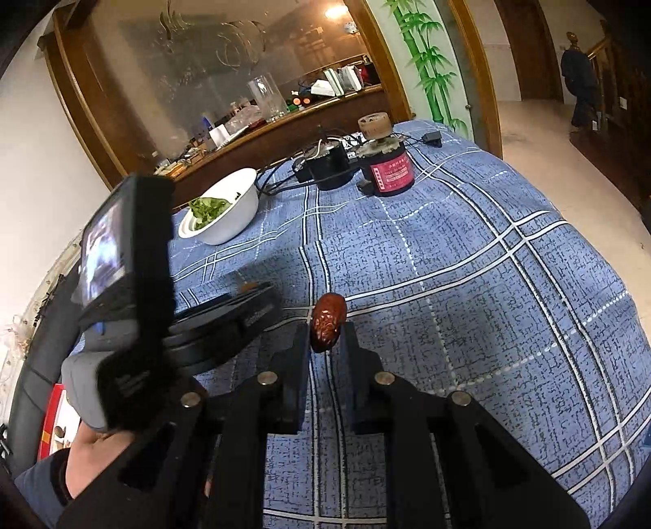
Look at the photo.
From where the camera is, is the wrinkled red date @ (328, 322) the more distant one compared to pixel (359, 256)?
no
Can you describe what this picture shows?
A hand-held gripper with black jaws has a wrinkled reddish-brown date at its tips above a blue patterned cloth, with a white bowl of green leaves and a jar with a red label further back.
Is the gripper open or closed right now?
The gripper is partly closed, with its jaw tips close together around a small item.
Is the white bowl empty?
No, there are green leaves in the white bowl.
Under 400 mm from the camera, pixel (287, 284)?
yes
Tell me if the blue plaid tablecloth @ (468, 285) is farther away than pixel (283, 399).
yes
